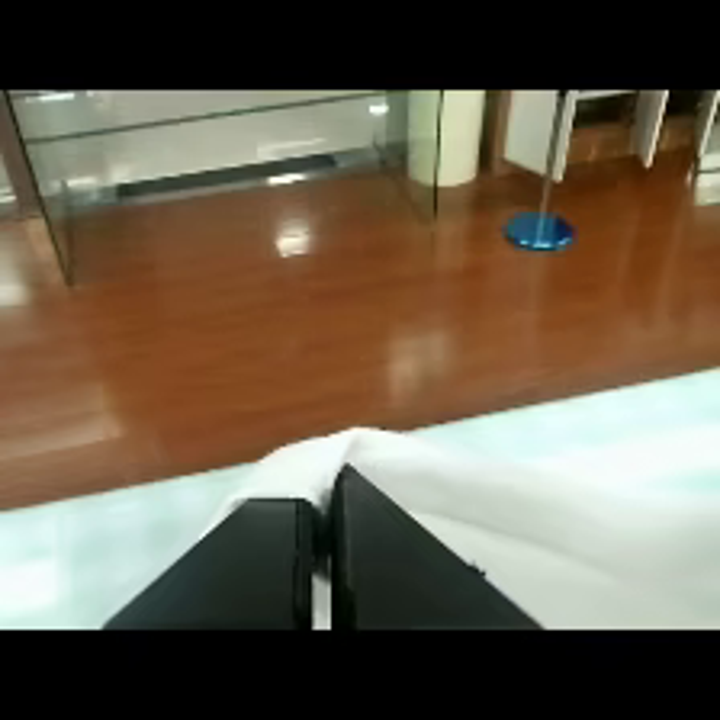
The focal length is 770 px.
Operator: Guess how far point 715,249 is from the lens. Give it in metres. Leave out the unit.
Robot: 1.23
